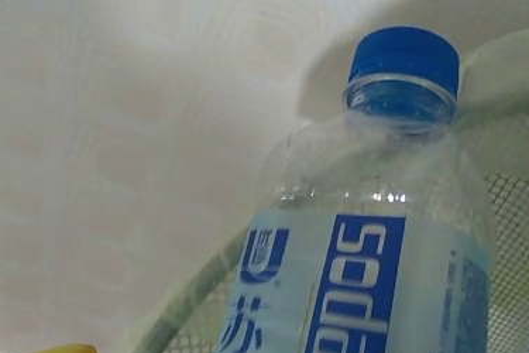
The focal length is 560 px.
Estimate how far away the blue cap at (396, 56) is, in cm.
16.2
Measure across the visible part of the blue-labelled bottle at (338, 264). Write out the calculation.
Physical size ≈ 6.0 cm
Edge pixels: (241, 257), (487, 275)
Size in the image = sqrt((487 - 241)^2 + (275 - 257)^2) = 247 px
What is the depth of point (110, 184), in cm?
27.7
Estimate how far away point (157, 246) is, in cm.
31.4
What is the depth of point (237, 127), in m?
0.251
